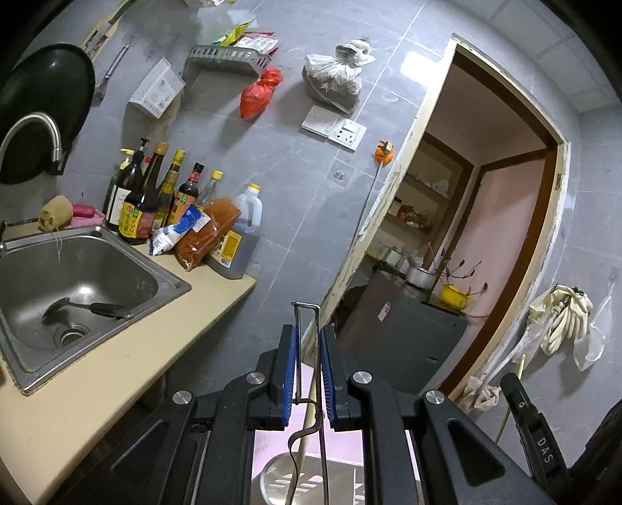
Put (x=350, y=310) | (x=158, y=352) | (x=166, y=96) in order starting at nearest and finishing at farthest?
(x=158, y=352) → (x=166, y=96) → (x=350, y=310)

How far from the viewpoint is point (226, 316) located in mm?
747

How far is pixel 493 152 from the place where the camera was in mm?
1359

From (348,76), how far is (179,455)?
0.730 m

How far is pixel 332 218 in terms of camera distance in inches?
25.98

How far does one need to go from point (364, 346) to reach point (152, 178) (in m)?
1.192

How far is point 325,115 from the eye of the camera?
22.93 inches

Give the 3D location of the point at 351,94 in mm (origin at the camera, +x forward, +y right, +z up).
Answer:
(510, 120, 476)

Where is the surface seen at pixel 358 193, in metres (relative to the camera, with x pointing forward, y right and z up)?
(0.639, 0.144, 0.218)

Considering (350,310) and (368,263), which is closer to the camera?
(350,310)

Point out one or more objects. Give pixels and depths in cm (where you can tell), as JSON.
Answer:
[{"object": "pink cloth", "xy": [268, 443], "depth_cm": 23.6}, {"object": "steel sink", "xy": [171, 280], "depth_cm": 45.8}, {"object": "dark spatula", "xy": [103, 309], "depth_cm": 28.0}, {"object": "wire-handled skimmer", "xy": [307, 392]}]

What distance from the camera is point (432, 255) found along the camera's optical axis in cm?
182.1

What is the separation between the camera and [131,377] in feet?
0.694

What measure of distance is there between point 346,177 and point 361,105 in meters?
0.240

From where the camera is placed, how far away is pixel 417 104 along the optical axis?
558 mm

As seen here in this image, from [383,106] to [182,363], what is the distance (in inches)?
45.09

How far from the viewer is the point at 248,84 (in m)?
0.579

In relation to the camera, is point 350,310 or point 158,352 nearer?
point 158,352
